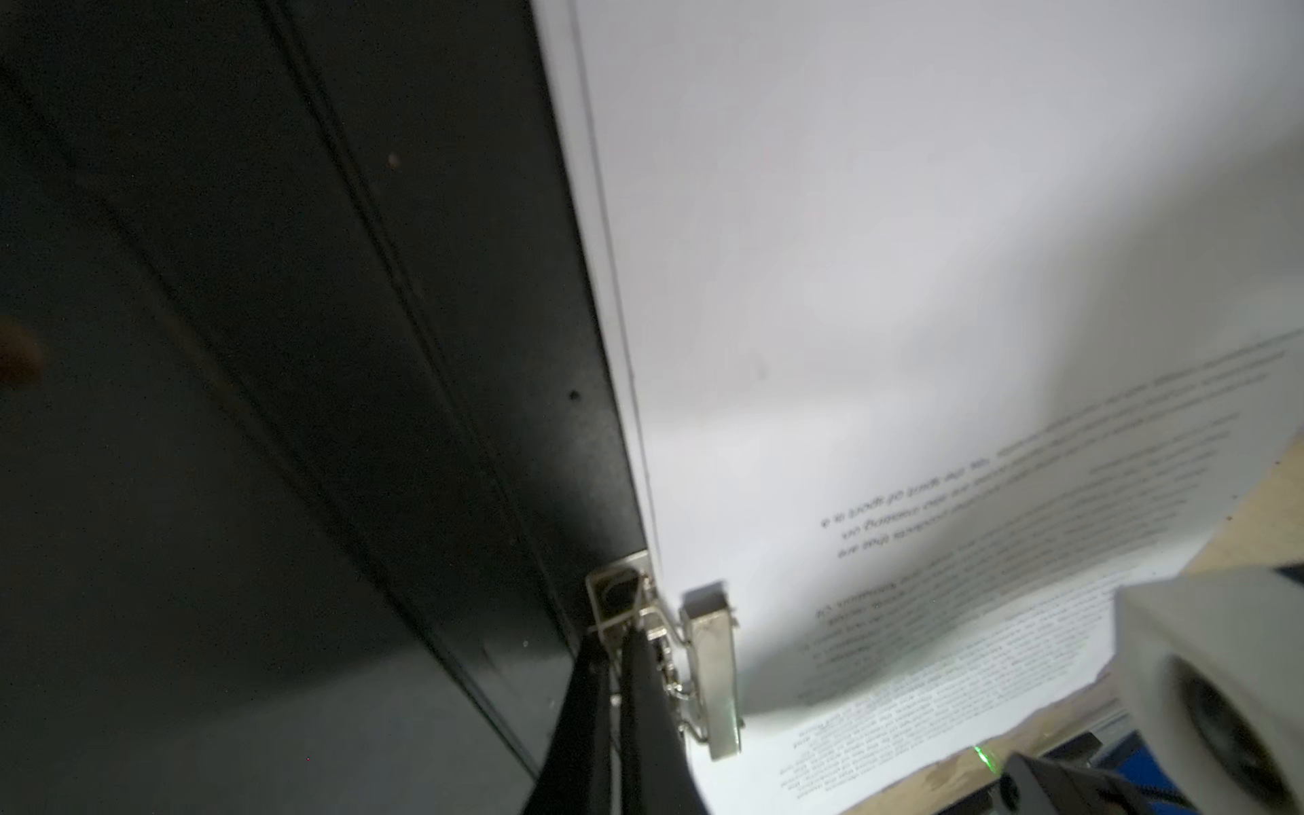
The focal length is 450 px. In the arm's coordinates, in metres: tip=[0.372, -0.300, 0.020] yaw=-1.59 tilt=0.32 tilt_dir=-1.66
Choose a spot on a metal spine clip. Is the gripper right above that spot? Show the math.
Metal spine clip: pixel (708, 671)
Where the gripper would land: (621, 636)
Gap right in the picture ≈ 0.020 m
Gap up in the picture ≈ -0.015 m
Picture right, in the arm's axes = (cos(yaw), sin(yaw)) = (cos(-1.59), sin(-1.59)) = (-0.019, -1.000)
Picture up, in the arm's axes = (-sin(yaw), cos(yaw)) = (1.000, -0.019)
Move = gap right × picture right + gap up × picture up = 0.020 × (-0.019, -1.000) + (-0.015) × (1.000, -0.019) = (-0.015, -0.020) m
New position = tip + move = (0.372, -0.300) + (-0.015, -0.020) = (0.357, -0.320) m
Distance to move = √((-0.015)² + (-0.020)²) = 0.025 m
Lined up (within 0.02 m)? 0.025 ≥ 0.02, so no
